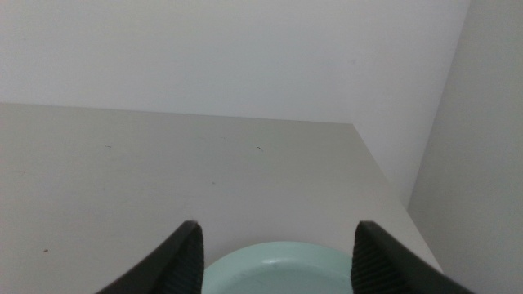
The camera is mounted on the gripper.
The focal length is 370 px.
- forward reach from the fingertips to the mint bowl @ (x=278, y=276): 16.5 cm
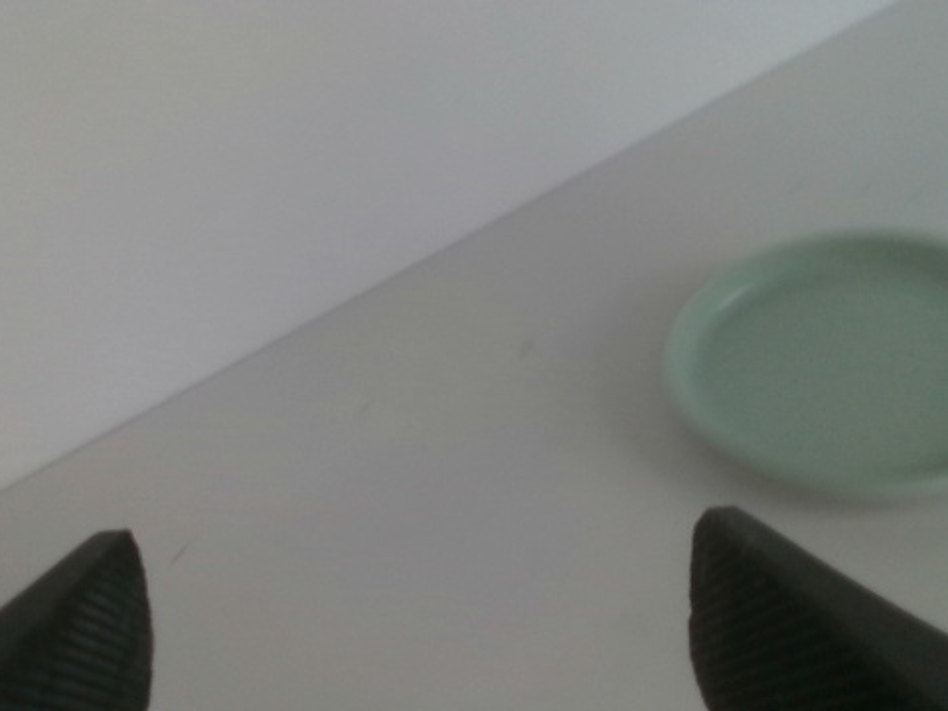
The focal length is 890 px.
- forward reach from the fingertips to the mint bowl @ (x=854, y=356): 34.2 cm
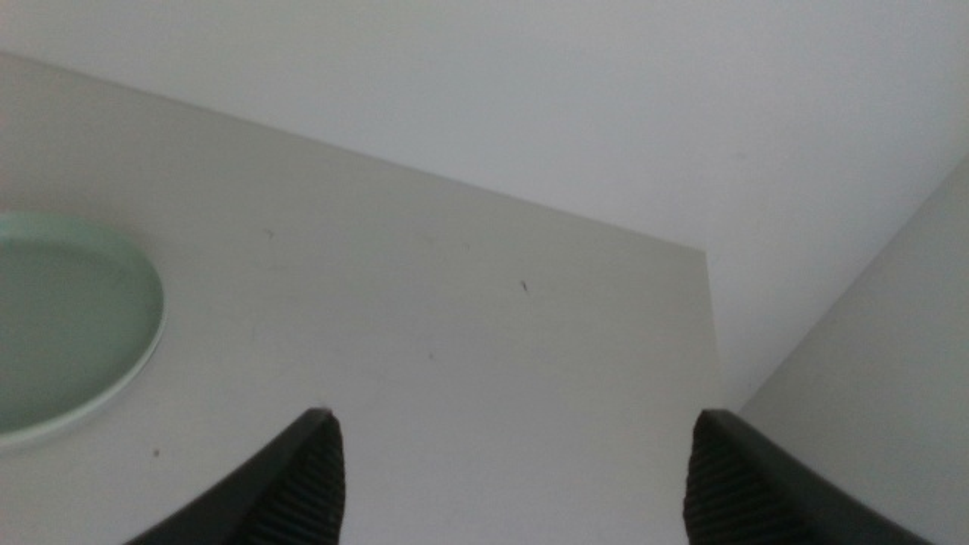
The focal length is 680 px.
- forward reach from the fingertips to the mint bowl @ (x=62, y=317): 30.6 cm
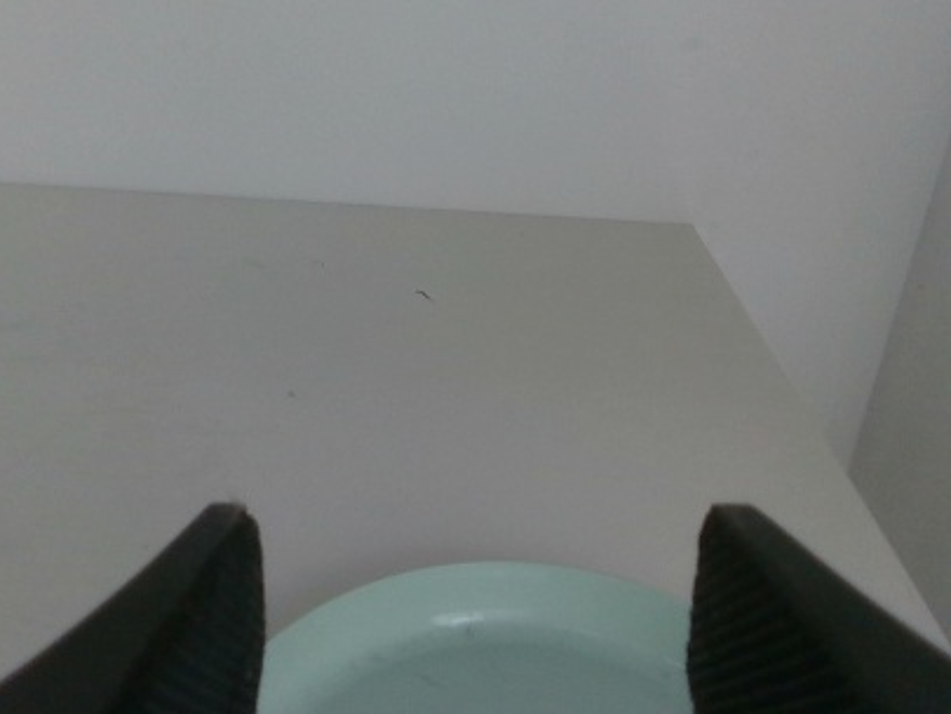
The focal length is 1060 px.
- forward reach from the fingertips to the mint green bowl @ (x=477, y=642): 17.3 cm
